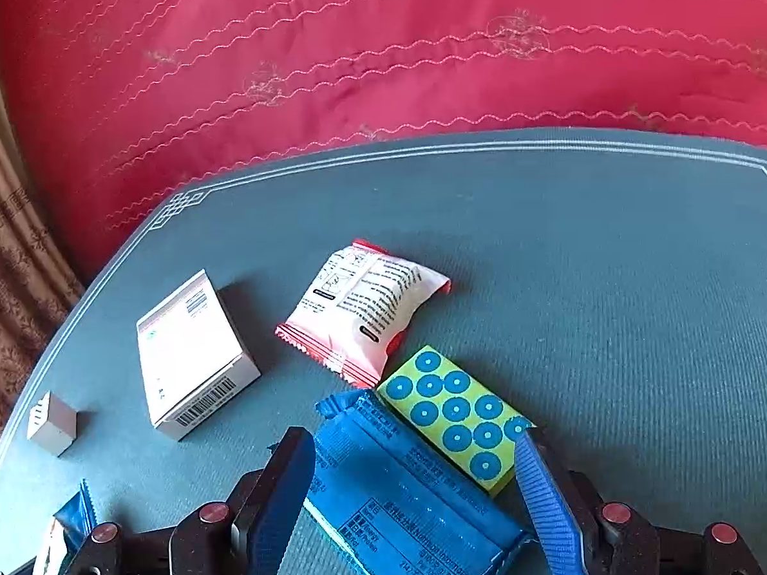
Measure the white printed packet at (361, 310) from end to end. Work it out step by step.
Physical size ≈ 6.0 cm
Opposite edges: (322, 363), (400, 259)
Size in pixels = √((400 − 322)² + (363 − 259)²) = 130 px
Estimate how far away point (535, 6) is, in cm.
30.0
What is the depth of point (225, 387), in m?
0.181
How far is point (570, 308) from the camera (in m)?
0.174
